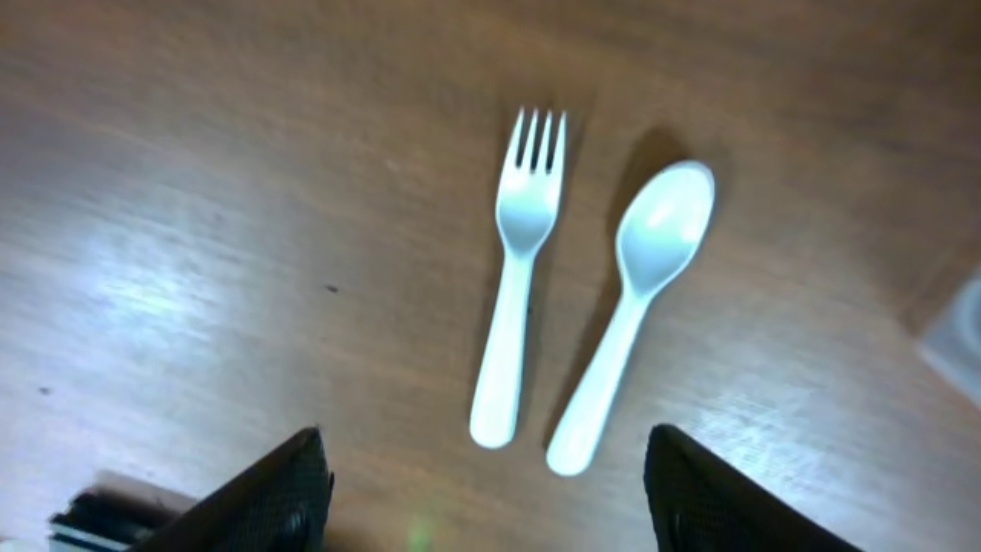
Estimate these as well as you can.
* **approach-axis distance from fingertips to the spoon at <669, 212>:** 12.1cm
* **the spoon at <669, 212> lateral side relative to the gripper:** right
